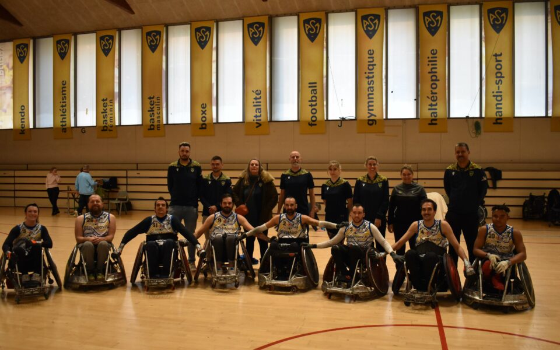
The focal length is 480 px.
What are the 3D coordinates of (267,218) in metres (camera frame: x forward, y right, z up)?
(6.40, -0.17, -0.58)

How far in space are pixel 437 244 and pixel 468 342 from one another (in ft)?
4.51

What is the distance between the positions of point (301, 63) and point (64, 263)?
8516 mm

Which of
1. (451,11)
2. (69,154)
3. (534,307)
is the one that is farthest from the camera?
(69,154)

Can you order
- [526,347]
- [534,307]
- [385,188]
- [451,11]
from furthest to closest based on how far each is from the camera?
[451,11] > [385,188] > [534,307] > [526,347]

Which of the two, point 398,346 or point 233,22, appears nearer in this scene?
point 398,346

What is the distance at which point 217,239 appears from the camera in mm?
5676

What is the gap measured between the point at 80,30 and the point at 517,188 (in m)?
13.7

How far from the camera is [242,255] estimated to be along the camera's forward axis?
20.2ft

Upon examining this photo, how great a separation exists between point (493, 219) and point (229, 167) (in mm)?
10048

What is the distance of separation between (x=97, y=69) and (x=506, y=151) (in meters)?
12.1

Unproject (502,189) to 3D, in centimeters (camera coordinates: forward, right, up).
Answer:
(1234, 569, -38)

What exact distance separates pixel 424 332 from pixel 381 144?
9517mm

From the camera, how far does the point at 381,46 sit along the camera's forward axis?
12.8 meters

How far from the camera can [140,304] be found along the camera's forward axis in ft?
16.3

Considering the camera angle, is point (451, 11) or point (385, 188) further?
point (451, 11)

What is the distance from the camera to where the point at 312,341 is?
3887 mm

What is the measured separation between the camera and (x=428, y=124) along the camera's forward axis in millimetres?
12664

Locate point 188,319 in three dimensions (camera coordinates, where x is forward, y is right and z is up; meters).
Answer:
(4.50, -0.86, -1.35)

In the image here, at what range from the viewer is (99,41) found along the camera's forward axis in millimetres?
14945

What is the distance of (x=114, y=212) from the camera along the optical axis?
14.6 m

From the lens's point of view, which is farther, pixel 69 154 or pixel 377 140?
pixel 69 154

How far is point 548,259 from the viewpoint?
7211 mm
